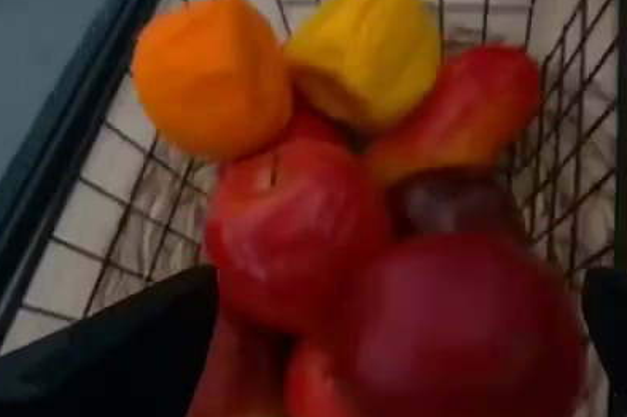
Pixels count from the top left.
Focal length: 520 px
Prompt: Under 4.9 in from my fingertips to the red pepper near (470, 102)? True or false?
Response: False.

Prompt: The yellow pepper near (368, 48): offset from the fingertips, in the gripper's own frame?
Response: 0.3 in to the left; 1.6 in up; 6.5 in forward.

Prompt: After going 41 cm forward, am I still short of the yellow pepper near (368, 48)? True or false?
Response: False.

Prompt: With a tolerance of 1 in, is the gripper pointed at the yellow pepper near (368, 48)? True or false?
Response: False.

